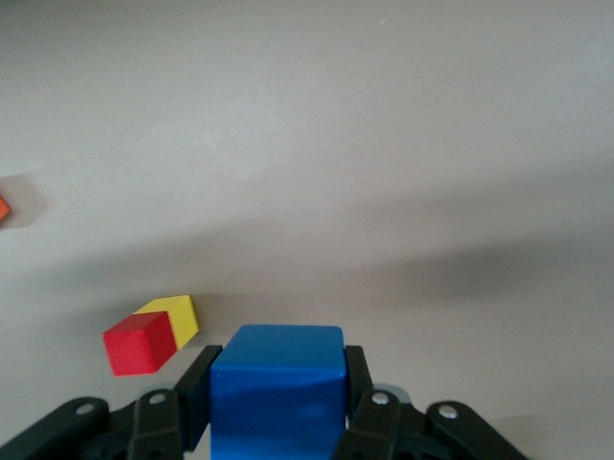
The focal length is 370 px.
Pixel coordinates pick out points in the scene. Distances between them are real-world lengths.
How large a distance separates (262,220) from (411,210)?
0.164 m

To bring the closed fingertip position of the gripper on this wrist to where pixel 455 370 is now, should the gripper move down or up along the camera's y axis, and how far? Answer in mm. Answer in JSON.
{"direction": "down", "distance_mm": 99}

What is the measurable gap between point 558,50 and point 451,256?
0.219 metres

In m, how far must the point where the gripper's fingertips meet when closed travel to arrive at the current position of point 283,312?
0.281

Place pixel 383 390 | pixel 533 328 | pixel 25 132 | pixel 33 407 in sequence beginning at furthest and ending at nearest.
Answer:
1. pixel 33 407
2. pixel 25 132
3. pixel 533 328
4. pixel 383 390

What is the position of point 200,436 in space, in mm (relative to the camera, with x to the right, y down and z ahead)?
(-37, 70, 125)

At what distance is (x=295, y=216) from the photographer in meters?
0.416

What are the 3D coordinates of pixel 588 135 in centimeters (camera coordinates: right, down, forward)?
(26.8, -9.2, 35.3)

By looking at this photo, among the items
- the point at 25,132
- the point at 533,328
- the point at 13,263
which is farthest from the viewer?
the point at 13,263

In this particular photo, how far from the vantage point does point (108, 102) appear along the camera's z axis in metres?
0.424

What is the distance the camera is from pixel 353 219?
1.332ft

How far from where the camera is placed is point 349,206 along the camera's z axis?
1.325ft

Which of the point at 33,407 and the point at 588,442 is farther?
the point at 33,407

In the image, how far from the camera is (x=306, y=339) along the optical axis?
0.164 m

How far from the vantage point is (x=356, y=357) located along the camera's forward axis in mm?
145

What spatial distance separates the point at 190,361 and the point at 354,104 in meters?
0.371

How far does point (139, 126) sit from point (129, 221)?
0.379 feet

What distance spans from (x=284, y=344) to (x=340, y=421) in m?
0.038

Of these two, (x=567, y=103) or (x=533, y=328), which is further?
(x=533, y=328)

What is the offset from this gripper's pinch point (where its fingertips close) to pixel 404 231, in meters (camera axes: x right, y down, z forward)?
(0.113, -0.060, 0.236)

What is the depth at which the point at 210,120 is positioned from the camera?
40.9 centimetres

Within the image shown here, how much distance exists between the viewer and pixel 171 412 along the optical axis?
10.6 cm

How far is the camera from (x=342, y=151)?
15.49 inches

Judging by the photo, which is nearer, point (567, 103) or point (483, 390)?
point (567, 103)

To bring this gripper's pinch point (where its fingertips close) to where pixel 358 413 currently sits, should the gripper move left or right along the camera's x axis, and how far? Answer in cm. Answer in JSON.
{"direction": "right", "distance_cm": 2.5}

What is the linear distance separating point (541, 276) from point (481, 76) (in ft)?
0.704

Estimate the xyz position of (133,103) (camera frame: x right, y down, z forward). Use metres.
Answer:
(-0.200, -0.145, 0.420)
